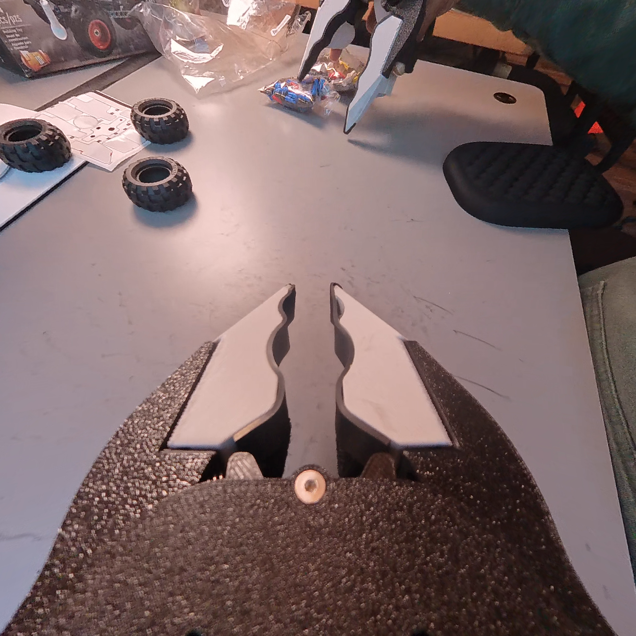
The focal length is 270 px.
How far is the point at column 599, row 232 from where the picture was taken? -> 32.7 cm
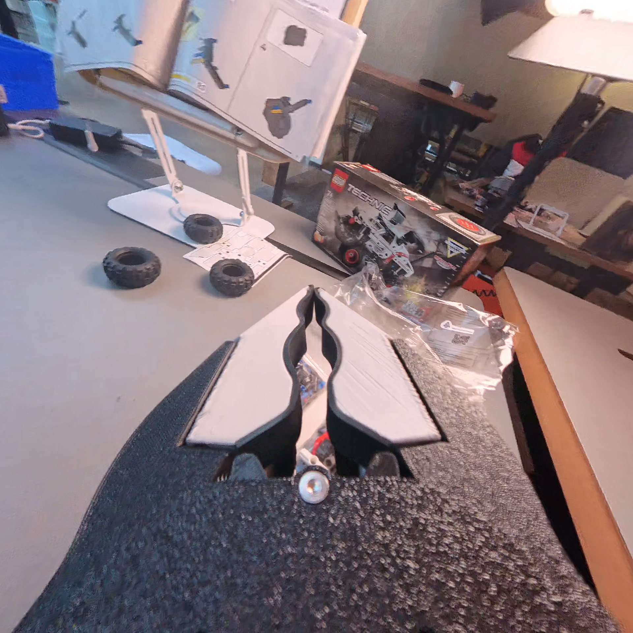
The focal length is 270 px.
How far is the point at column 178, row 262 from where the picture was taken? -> 36.0 cm
